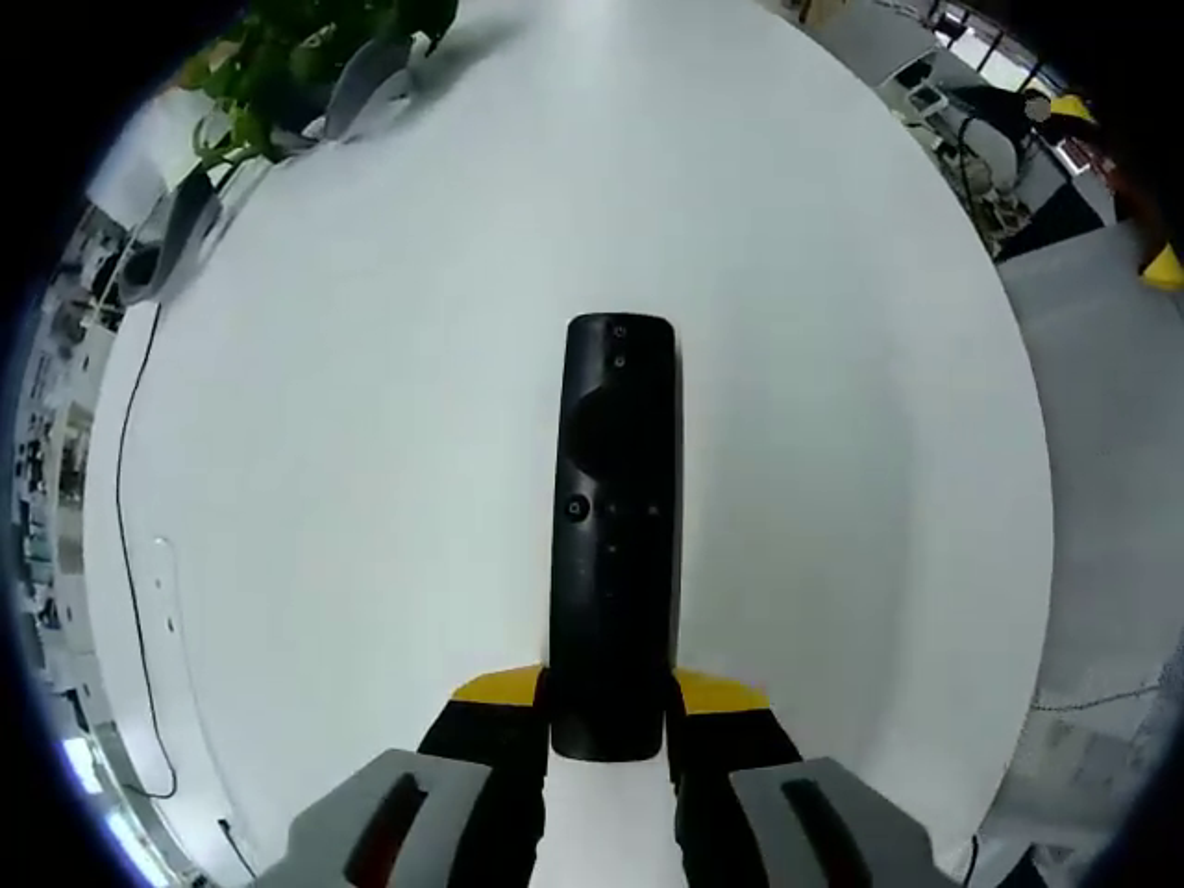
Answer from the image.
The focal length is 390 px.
please estimate depth for the long black remote control
Answer: The camera is 11.2 cm from the long black remote control.
I'm wondering whether the long black remote control is less wide than 2.3 cm. Answer yes or no.
Answer: no
